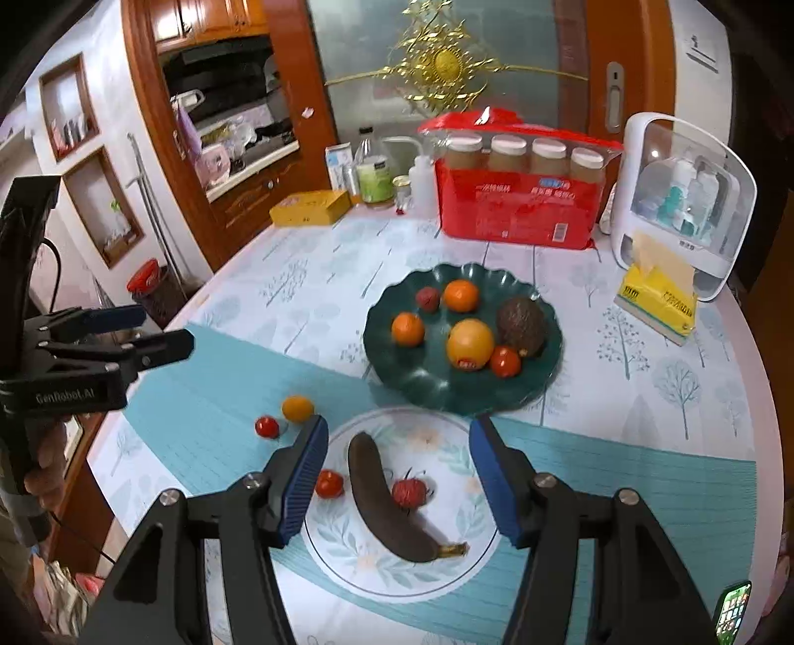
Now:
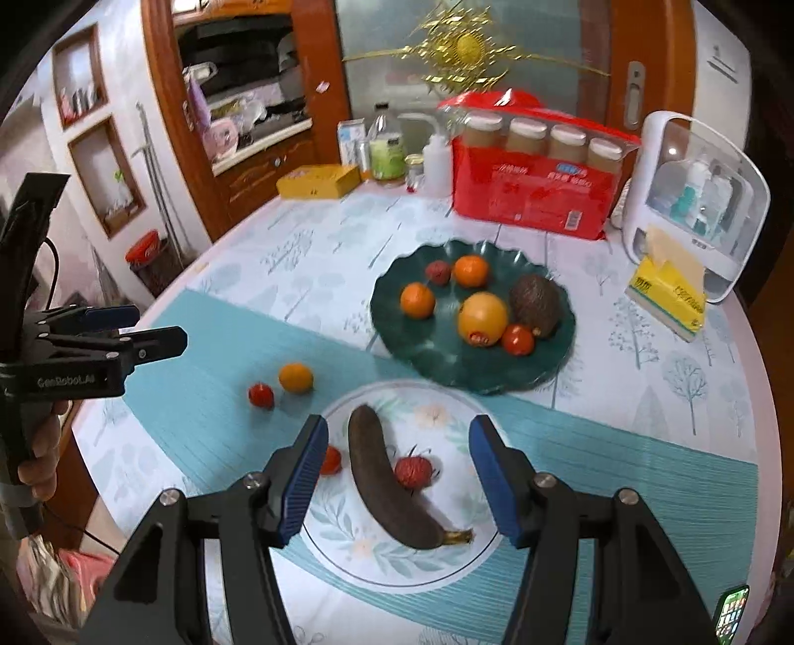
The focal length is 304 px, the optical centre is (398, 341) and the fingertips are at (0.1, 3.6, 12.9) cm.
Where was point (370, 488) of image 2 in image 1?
[370, 508]
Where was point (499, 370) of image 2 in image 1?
[487, 393]
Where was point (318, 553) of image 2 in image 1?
[326, 568]
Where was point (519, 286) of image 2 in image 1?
[504, 309]
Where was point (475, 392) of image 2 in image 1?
[465, 415]
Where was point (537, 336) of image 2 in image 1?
[524, 356]
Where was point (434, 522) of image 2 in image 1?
[430, 538]
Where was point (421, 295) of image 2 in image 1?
[411, 324]
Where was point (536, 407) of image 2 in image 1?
[525, 425]
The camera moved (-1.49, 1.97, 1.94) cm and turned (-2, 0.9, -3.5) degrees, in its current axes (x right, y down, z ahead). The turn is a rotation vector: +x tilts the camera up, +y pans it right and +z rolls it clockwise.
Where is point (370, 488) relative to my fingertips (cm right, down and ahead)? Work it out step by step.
Same point in image 1: (370, 508)
Lens distortion: too large to triangulate
Depth by eye ≈ 21.3 cm
Right of the camera ≈ -2.1 cm
Down from the camera ≈ 11.3 cm
Offset = (right, down, depth) - fingertips = (-2.1, 11.3, 21.3) - (0.1, 3.6, 12.9) = (-2.2, 7.7, 8.4) cm
Between the fingers? no
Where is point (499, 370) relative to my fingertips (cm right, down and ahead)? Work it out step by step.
Same point in image 1: (487, 393)
Lens distortion: small
Corrected for the turn = (487, 393) rotated by (2, -0.9, 3.5) degrees = (478, 387)
Parallax in x = 478 - 499 = -21 px
Pixels from centre = 478 - 398 = 80 px
Depth = (focal length * move right - pixels from centre * move ahead) / parallax = (304 * (-1.49) - 80 * 1.94) / (-21) = (-452.96 - 155.2) / (-21) = -608.16 / (-21) = 29.0 cm
Right of the camera ≈ 10.1 cm
Down from the camera ≈ 2.9 cm
Offset = (right, down, depth) - fingertips = (10.1, 2.9, 29.0) - (0.1, 3.6, 12.9) = (10.0, -0.7, 16.1) cm
Between the fingers? no
